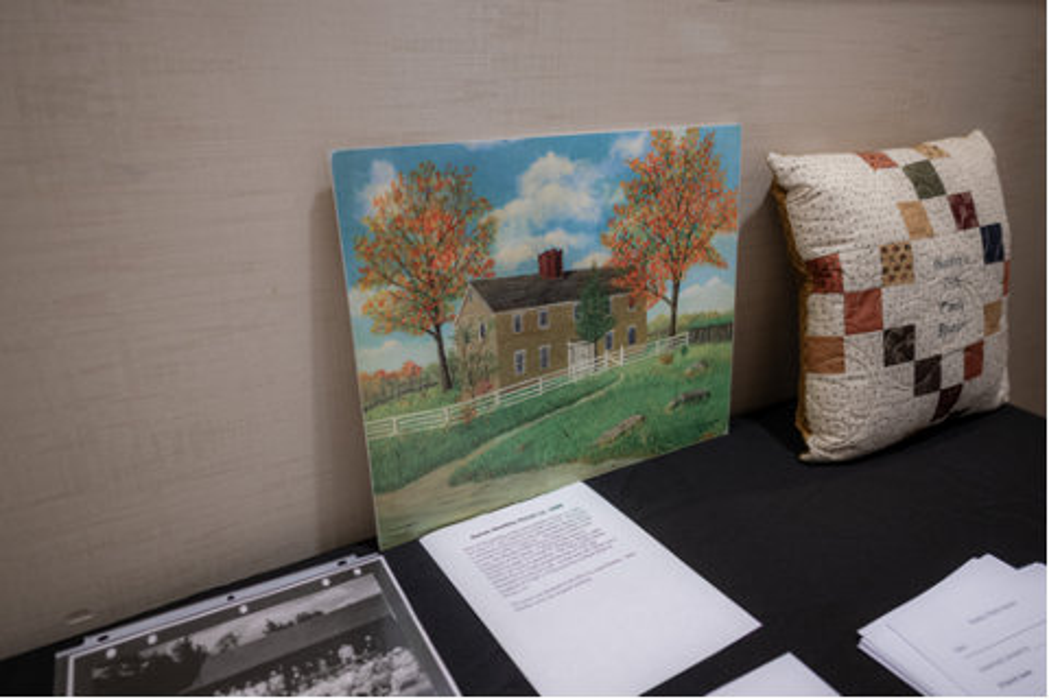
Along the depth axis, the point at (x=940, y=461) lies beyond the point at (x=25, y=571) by 27.5 cm.
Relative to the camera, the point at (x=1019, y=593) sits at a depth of 87.4 cm.
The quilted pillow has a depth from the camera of 106.1 cm.
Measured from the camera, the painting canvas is 97.6 cm away.
